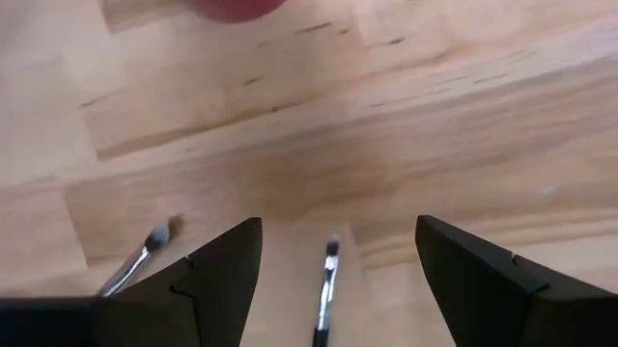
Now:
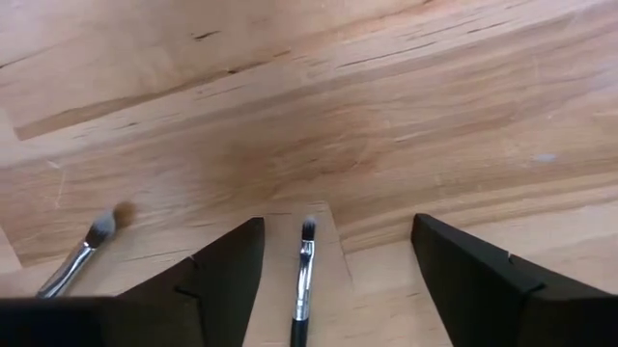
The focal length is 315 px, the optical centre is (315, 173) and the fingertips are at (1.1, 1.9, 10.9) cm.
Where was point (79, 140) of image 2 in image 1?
[146, 163]
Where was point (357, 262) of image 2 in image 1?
[377, 278]
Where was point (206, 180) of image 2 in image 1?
[247, 200]
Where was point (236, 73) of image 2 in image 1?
[276, 112]
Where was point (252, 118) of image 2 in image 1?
[289, 149]
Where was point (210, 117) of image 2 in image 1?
[253, 147]
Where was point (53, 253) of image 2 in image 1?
[114, 256]
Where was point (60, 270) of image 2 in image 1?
[119, 272]
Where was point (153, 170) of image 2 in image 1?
[203, 189]
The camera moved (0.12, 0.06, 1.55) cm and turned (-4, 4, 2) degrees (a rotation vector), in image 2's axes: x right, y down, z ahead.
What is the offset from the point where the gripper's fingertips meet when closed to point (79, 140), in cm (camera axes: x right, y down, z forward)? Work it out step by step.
Same point in image 1: (146, 163)
Lens distortion: small
Corrected for the turn = (146, 163) rotated by (4, -4, -2) degrees = (115, 147)
Parallax in x = 115 − 79 = 36 px
Pixels from centre = 115 − 315 = -200 px
Depth = (focal length × move right − pixels from centre × move ahead) / parallax = (315 × 0.12 − (-200) × 1.55) / 36 = (37.8 − (-310)) / 36 = 347.8 / 36 = 9.7 cm
Right of the camera = (x − centre x) × depth / focal length = (79 − 315) × 9.7 / 315 = -7.3 cm
Down from the camera = (y − centre y) × depth / focal length = (140 − 173) × 9.7 / 315 = -1.0 cm
From the fingertips = (right, down, depth) − fingertips = (-7.3, -1.0, 9.7) − (1.1, 1.9, 10.9) = (-8.4, -2.9, -1.2) cm
If I closed now, would that point be between the fingertips? no
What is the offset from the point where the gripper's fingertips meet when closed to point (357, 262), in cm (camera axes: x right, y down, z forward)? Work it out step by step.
Same point in image 1: (377, 278)
Lens distortion: small, but the point shifts too little to triangulate reliably
Estimated depth ≈ 10.2 cm
Right of the camera = (x − centre x) × depth / focal length = (357 − 315) × 10.2 / 315 = 1.4 cm
Down from the camera = (y − centre y) × depth / focal length = (262 − 173) × 10.2 / 315 = 2.9 cm
From the fingertips = (right, down, depth) − fingertips = (1.4, 2.9, 10.2) − (1.1, 1.9, 10.9) = (0.3, 1.0, -0.7) cm
If I closed now, would that point be between the fingertips? yes
